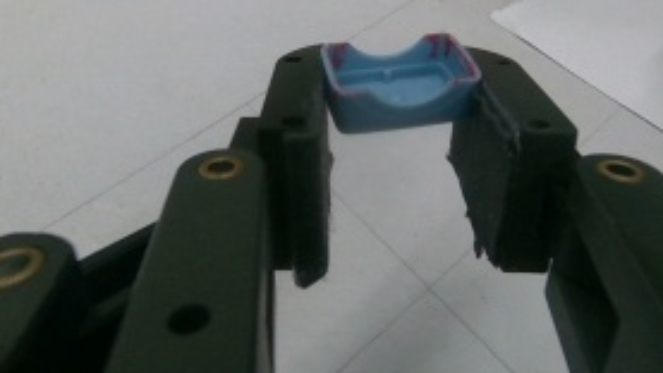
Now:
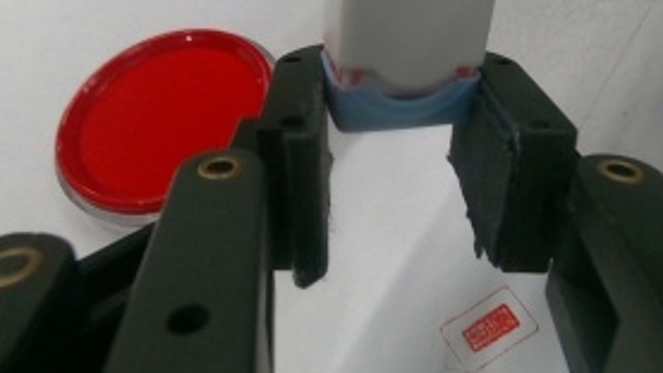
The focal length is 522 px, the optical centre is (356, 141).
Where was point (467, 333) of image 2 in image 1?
out of view
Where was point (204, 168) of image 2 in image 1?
on the gripper
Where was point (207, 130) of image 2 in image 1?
out of view
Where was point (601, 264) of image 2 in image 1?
on the gripper
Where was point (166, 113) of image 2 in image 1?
out of view
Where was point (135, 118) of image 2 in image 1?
out of view
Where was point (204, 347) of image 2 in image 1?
on the gripper
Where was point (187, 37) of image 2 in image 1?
out of view
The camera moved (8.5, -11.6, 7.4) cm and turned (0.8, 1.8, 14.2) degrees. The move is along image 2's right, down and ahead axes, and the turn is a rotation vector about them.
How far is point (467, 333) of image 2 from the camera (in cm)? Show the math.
Same point in image 1: out of view, so can't triangulate
Estimated depth: about 13.3 cm
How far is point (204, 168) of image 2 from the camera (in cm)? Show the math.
Same point in image 1: it moves with the camera, so can't triangulate
Estimated depth: about 7.7 cm
